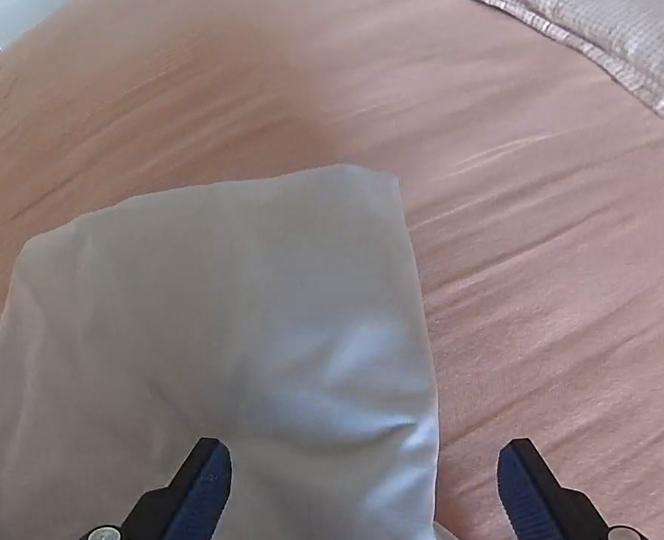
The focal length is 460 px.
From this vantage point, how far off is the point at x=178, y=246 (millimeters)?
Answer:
I'd estimate 180 mm.
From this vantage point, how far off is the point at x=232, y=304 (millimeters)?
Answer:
I'd estimate 166 mm.
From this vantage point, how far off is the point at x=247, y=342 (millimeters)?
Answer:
I'd estimate 161 mm.
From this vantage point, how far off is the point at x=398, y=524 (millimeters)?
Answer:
I'd estimate 130 mm.
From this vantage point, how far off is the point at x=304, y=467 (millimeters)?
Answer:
I'd estimate 145 mm.
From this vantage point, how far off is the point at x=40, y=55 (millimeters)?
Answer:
I'd estimate 614 mm.
